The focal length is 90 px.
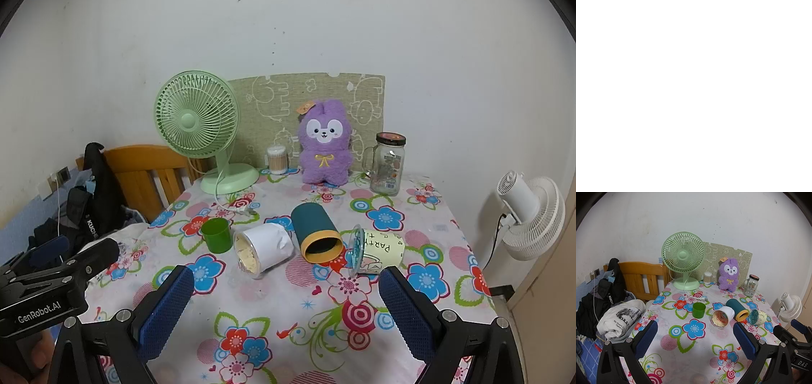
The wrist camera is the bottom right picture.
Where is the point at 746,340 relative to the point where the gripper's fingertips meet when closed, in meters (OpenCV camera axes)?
(0.052, 0.011, -0.059)

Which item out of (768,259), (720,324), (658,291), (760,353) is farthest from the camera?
(658,291)

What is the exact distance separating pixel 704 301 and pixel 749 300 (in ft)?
0.95

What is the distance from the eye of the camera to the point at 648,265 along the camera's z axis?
60.7cm

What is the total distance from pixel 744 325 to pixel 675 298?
13.65 inches

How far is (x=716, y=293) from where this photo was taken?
1.731 ft

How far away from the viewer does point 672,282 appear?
1.978 ft

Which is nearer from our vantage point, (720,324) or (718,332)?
(718,332)

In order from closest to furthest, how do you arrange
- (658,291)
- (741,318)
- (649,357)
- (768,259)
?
(649,357)
(741,318)
(768,259)
(658,291)

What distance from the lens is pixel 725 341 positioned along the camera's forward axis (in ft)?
0.87

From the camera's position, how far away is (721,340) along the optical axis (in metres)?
0.27

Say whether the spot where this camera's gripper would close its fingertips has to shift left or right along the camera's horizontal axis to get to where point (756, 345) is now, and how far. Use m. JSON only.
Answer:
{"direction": "right", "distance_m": 0.056}

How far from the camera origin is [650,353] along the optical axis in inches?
8.00

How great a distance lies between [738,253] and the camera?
0.53 m

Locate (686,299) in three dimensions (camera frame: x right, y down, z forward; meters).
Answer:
(-0.040, 0.021, 0.455)

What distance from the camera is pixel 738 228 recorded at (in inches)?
16.96

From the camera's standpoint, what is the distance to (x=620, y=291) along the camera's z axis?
632 millimetres

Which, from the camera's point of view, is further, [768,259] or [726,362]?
[768,259]

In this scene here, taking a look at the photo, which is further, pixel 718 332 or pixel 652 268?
pixel 652 268

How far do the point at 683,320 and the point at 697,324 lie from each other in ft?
0.19

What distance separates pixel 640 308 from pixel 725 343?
546 mm

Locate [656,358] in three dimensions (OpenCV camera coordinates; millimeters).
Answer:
(-110, 180, 195)

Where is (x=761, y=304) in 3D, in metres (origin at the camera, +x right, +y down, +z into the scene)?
(0.426, 0.058, 0.466)

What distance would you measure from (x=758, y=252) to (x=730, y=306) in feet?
1.60

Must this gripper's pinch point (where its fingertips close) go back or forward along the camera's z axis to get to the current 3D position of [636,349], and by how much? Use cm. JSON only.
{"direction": "back", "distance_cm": 7.5}

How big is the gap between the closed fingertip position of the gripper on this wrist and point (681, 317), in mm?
233

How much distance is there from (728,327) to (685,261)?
343mm
